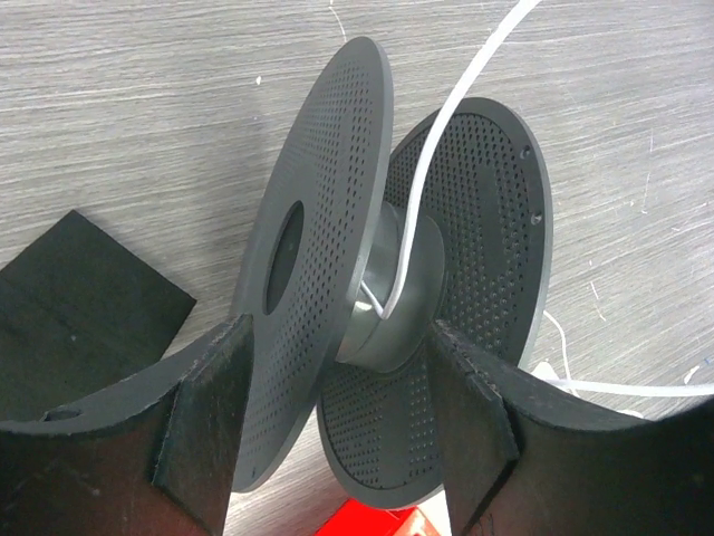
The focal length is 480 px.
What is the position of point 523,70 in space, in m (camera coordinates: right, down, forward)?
(0.151, -0.179, 0.440)

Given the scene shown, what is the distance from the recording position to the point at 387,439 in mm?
207

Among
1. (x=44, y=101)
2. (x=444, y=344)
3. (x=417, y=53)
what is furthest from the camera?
(x=417, y=53)

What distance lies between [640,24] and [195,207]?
1.677 feet

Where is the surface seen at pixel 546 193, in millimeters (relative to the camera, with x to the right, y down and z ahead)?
(64, -25, 164)

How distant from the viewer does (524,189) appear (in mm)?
172

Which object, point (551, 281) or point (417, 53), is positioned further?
point (551, 281)

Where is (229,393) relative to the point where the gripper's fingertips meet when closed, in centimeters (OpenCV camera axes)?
(-2.5, 1.2, -3.3)

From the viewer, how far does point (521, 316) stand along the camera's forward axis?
0.510ft

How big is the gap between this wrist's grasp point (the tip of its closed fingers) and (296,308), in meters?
0.02

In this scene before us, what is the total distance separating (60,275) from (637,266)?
1.582 feet

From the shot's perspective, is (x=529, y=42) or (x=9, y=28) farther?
(x=529, y=42)

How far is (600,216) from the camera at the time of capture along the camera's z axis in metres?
0.46

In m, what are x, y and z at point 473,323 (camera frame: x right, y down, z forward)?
(0.042, 0.020, 0.176)

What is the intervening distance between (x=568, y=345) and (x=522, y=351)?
302 millimetres

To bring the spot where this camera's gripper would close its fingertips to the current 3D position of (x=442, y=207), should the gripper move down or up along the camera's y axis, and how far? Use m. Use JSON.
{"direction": "up", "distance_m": 0.046}

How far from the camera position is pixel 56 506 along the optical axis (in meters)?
0.05

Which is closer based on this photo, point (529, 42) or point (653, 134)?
point (529, 42)

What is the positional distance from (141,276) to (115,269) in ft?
0.05

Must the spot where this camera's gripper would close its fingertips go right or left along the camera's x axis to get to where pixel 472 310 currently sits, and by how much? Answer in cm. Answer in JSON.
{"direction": "right", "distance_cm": 4.8}

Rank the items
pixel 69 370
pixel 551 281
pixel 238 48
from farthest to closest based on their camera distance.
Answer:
pixel 551 281 → pixel 238 48 → pixel 69 370

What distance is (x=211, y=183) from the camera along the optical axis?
31.2cm

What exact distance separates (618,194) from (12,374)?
505mm

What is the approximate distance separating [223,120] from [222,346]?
9.65 inches

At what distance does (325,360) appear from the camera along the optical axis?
135mm

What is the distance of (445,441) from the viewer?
0.12m

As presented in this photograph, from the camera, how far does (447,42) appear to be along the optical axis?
1.339ft
